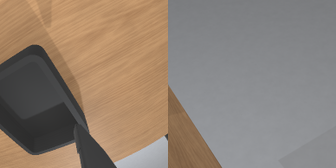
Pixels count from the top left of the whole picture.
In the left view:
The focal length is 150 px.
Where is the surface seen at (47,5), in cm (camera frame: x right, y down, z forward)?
(-2.9, -7.1, 12.2)

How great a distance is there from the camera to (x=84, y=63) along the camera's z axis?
161 mm

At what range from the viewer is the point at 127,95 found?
200 mm

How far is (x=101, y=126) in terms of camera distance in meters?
0.221

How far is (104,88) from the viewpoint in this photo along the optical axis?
18.4 centimetres

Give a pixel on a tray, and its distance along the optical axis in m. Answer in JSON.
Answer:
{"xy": [29, 101], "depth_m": 0.167}

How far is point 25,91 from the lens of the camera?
0.158 m

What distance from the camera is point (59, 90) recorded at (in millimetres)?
135

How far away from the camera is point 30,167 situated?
0.826 ft

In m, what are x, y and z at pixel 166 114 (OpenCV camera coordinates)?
(0.156, 0.055, 0.251)

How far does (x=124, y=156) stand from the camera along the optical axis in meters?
0.293
